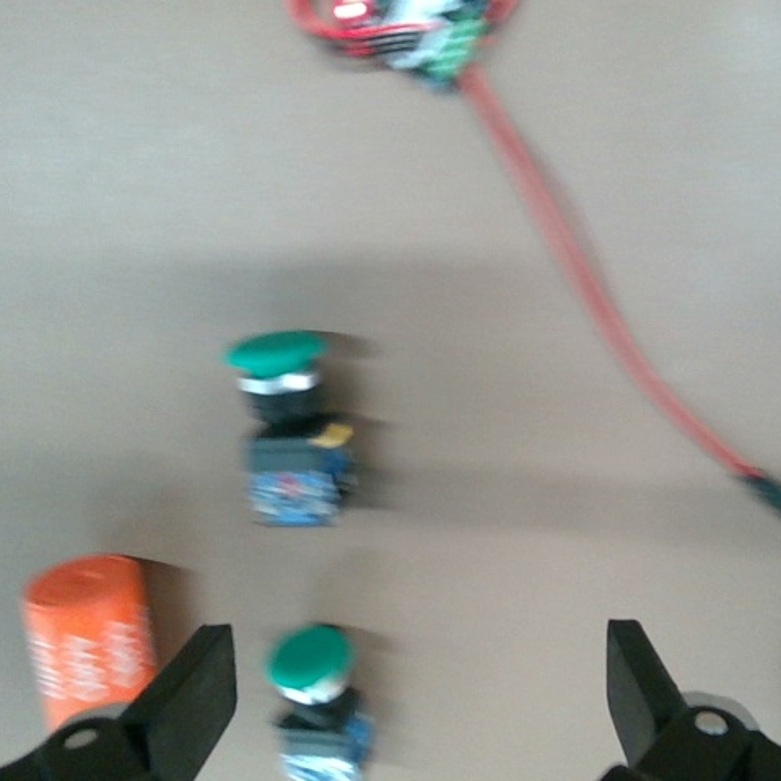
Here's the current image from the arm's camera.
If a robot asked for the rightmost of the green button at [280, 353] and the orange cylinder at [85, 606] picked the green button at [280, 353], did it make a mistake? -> no
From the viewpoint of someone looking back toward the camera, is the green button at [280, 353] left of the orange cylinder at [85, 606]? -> yes
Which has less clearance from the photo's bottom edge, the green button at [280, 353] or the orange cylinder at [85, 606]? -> the orange cylinder
